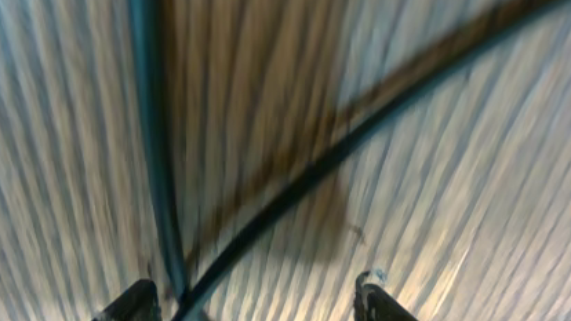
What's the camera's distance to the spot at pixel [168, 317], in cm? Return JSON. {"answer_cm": 10.9}
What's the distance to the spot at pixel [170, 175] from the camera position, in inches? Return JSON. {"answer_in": 3.2}
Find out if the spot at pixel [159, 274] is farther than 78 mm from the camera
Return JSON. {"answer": true}
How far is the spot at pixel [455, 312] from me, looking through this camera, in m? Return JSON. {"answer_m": 0.141}
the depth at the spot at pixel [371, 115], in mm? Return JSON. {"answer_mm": 85}
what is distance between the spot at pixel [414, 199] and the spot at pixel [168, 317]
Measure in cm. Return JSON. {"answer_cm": 6.5}
